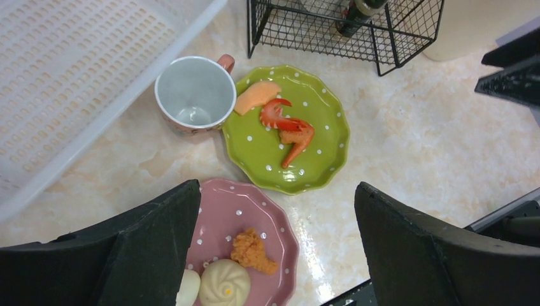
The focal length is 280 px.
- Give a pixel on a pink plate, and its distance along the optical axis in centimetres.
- <229, 204>, 35.5 cm
